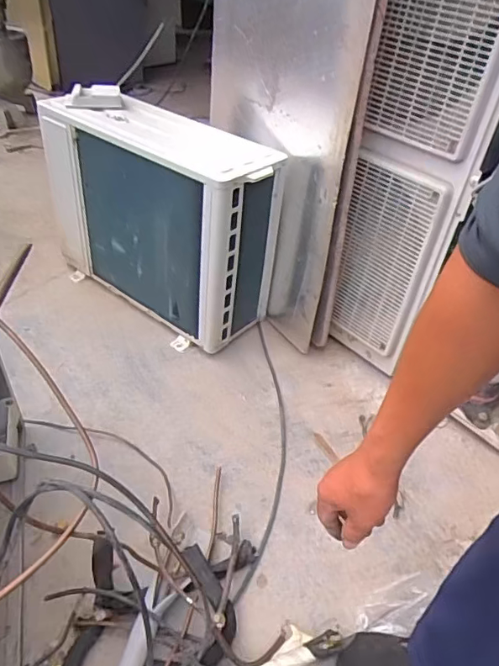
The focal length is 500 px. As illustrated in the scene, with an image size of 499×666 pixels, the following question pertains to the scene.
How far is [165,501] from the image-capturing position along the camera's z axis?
1.148 meters

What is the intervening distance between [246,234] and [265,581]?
0.860 m

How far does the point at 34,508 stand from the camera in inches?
40.44

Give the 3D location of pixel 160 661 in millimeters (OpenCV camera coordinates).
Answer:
(-161, 597, 913)

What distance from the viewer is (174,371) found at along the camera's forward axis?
4.875 feet

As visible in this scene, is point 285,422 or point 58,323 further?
point 58,323

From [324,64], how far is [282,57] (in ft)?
0.776

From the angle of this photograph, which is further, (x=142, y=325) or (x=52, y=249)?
(x=52, y=249)

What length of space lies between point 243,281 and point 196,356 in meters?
0.269

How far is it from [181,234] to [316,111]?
460 mm

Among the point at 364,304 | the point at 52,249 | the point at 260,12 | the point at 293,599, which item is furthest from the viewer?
the point at 52,249

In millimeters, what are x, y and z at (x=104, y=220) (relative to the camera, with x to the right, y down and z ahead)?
(-465, -360, 1610)

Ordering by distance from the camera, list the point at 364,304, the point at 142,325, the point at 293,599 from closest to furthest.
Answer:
the point at 293,599 → the point at 364,304 → the point at 142,325

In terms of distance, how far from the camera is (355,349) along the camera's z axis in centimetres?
158.8

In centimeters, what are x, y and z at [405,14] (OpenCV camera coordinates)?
(33.0, -67.3, 106.2)

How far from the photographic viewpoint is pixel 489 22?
37.80 inches

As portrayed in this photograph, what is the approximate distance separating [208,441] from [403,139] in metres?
0.882

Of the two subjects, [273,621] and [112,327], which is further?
[112,327]

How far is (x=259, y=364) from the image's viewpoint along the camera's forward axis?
5.027ft

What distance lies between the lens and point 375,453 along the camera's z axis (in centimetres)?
50.1

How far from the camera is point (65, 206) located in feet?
5.632

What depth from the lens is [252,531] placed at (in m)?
1.109

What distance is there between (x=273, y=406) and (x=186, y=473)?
32.0 cm
